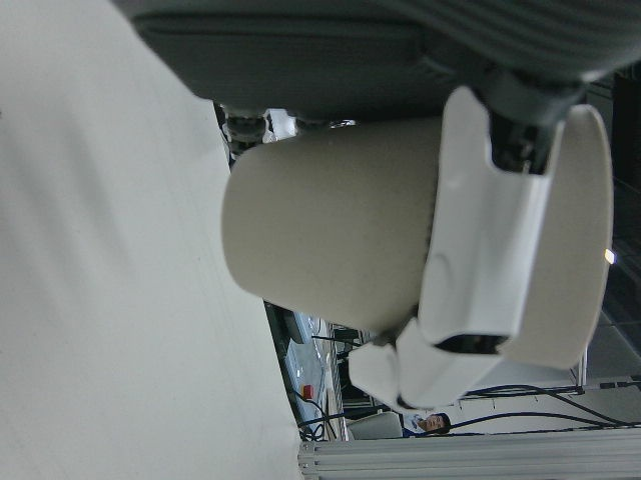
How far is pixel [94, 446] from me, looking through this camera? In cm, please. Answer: 29.1
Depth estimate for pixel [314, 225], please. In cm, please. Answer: 11.4
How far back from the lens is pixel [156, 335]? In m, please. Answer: 0.374
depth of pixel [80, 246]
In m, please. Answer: 0.300
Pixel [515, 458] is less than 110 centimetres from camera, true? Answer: Yes.
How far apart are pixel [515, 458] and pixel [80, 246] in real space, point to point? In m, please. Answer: 0.633
